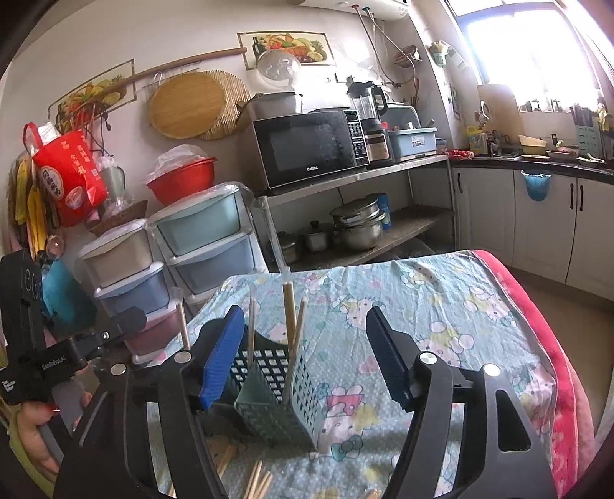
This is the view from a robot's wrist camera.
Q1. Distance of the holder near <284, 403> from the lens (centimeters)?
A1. 17.7 cm.

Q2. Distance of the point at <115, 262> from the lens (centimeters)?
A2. 64.0 cm.

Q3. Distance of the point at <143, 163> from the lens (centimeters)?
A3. 84.8 cm.

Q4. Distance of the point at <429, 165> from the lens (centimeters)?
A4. 131.2 cm.

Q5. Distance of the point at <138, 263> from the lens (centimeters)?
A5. 69.0 cm.

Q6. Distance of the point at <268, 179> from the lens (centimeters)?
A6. 78.0 cm.

